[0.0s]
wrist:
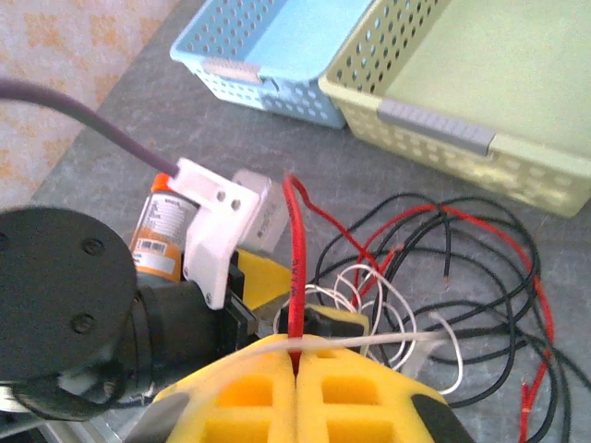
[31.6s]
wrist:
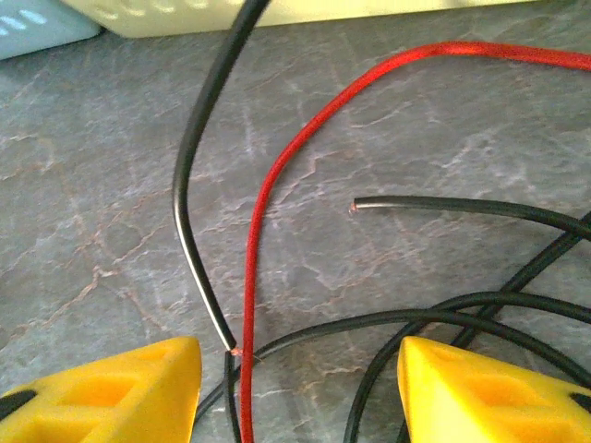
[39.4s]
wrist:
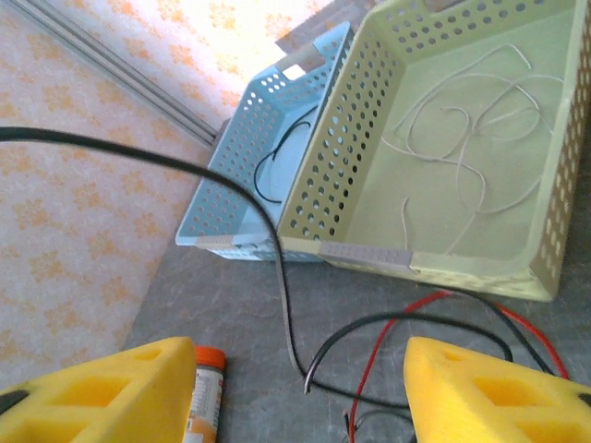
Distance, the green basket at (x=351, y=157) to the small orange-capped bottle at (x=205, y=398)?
0.291m
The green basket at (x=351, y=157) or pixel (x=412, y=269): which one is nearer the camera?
Pixel (x=412, y=269)
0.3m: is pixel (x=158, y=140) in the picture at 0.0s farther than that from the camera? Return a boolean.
True
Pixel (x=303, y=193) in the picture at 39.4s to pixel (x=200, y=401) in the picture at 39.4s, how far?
0.233m
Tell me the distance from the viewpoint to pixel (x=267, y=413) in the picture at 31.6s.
0.113m
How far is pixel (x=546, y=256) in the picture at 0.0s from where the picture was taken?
0.250m
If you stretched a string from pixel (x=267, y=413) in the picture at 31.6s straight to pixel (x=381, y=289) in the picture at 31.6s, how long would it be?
0.054m
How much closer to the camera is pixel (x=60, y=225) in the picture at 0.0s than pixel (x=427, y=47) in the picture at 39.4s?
0.286m
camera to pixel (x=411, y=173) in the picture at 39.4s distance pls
0.354m
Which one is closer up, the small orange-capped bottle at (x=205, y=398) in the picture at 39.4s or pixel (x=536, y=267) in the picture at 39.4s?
Pixel (x=536, y=267) in the picture at 39.4s
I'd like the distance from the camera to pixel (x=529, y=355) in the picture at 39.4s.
0.223m
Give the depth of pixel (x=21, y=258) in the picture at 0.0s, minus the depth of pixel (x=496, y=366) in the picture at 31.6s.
0.038m
